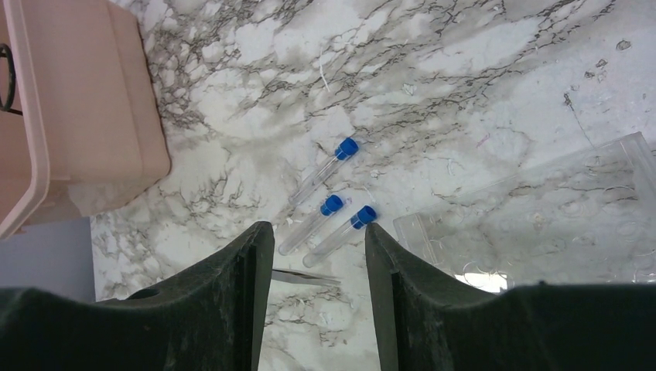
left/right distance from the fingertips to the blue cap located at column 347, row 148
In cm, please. Right 2.0 cm.
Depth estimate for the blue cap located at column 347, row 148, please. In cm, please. 26.9 cm.
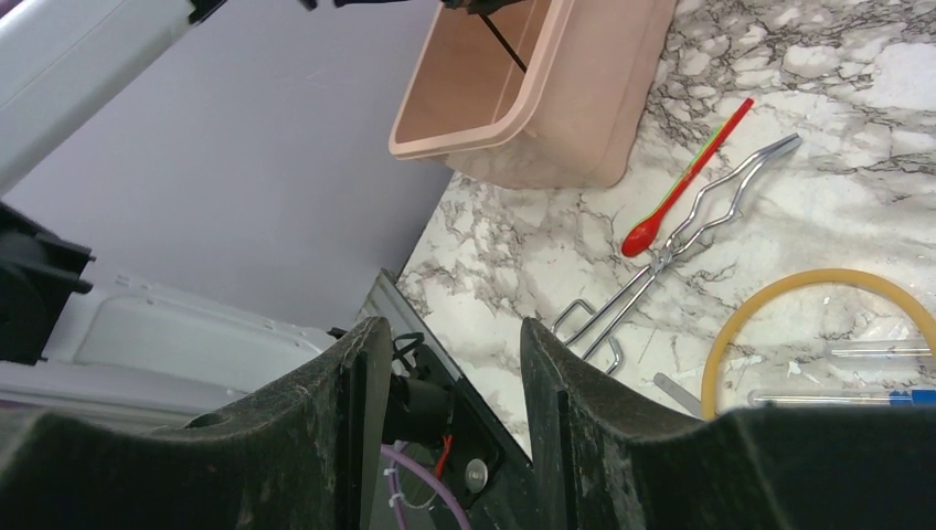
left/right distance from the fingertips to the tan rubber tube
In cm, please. Right 21.9 cm.
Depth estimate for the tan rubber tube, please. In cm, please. 25.6 cm.
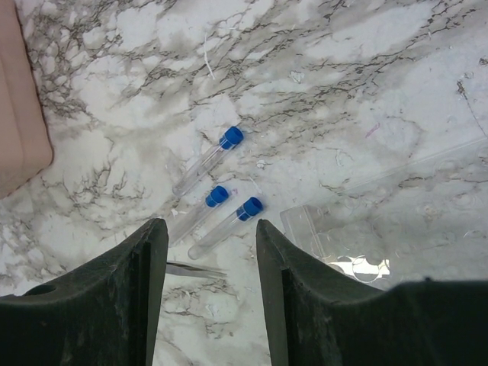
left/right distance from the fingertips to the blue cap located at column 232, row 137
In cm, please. Right 1.4 cm.
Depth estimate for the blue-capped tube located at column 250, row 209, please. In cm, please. 25.4 cm.
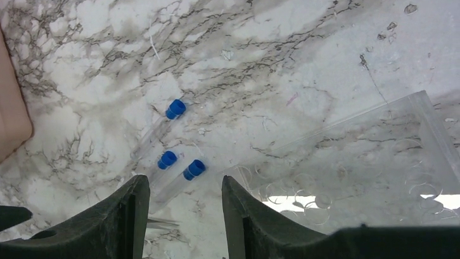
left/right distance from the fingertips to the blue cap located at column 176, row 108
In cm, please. Left 1.1 cm.
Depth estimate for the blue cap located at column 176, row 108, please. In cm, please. 24.9 cm.
